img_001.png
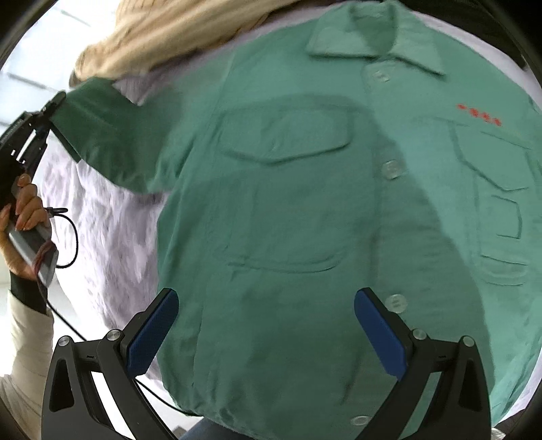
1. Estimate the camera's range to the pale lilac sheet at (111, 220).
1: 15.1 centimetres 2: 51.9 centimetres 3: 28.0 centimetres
3
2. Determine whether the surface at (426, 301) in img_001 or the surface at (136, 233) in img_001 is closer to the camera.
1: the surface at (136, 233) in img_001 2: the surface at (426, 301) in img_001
2
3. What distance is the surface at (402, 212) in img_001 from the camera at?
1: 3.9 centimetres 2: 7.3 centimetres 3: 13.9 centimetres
3
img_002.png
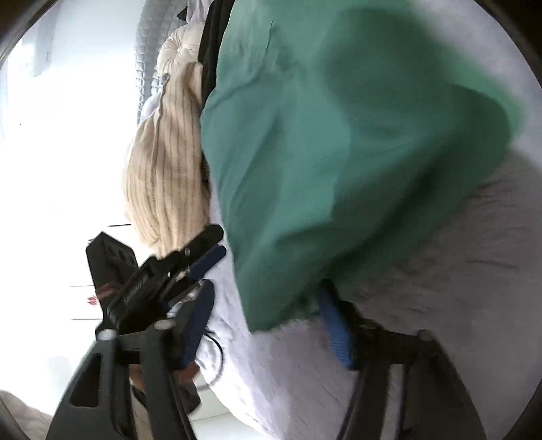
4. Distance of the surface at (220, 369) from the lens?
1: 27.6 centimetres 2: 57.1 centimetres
2
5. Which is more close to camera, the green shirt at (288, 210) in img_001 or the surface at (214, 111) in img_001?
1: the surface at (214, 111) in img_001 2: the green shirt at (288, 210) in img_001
2
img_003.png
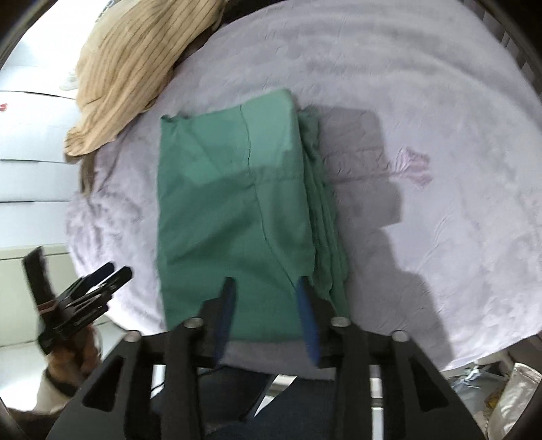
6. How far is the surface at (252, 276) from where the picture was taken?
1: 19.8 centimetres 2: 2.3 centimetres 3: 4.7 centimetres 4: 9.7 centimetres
1
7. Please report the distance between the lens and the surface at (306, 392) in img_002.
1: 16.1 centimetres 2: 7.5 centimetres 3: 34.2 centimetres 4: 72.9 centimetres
1
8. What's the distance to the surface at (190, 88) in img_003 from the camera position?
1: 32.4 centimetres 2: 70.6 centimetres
1
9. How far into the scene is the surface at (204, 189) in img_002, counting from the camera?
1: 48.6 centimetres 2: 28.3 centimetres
1
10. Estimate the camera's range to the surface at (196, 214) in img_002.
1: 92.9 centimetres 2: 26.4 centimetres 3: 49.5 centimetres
3
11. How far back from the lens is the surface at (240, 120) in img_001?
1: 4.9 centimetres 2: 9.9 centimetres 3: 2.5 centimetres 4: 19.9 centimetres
4
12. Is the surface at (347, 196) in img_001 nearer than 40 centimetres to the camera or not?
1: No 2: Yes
2
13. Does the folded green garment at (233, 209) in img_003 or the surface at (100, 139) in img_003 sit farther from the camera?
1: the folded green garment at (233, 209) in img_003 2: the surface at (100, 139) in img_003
2
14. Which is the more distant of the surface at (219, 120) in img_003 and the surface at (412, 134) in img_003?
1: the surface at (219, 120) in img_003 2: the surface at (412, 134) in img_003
1
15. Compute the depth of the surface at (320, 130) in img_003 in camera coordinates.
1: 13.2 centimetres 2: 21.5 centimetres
2
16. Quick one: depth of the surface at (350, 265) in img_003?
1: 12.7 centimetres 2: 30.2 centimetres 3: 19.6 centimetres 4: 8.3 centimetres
3
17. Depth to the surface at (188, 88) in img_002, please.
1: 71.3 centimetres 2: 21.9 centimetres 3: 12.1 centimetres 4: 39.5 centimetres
4
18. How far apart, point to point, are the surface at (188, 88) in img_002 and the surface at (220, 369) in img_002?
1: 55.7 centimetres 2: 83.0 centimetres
2
